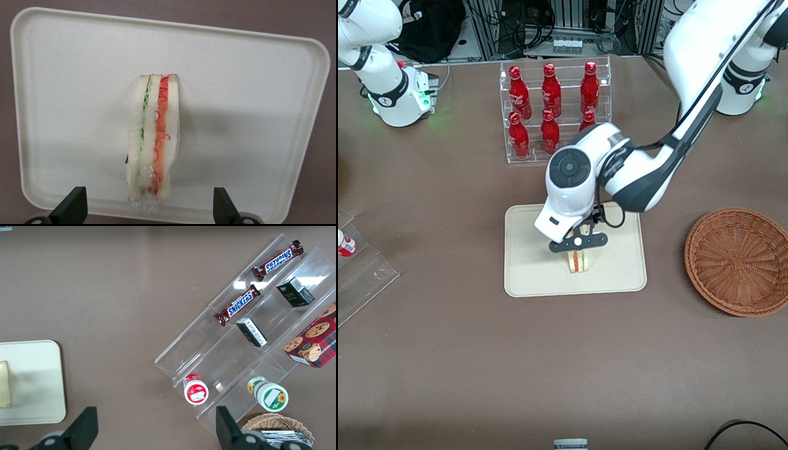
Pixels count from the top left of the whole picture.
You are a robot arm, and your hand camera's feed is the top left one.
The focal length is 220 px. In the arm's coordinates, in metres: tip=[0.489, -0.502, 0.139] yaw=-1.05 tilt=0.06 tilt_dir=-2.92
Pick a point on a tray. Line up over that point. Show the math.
Tray: pixel (244, 124)
Going straight down, the gripper lands at: (155, 170)
Offset right in the picture: about 0.112 m
Offset up in the picture: about 0.020 m
Picture right, in the arm's axes = (cos(yaw), sin(yaw)) = (cos(-1.05), sin(-1.05)) = (0.498, -0.867)
Picture up, in the arm's axes = (-sin(yaw), cos(yaw)) = (0.867, 0.498)
Move = offset right * picture right + offset up * picture up = 0.112 * (0.498, -0.867) + 0.020 * (0.867, 0.498) = (0.073, -0.087) m
Goal = tip + move = (0.489, -0.502) + (0.073, -0.087) = (0.562, -0.589) m
Length of the move = sqrt(0.073^2 + (-0.087)^2) = 0.114 m
Lined up to begin with (within 0.02 m)? 0.114 >= 0.02, so no
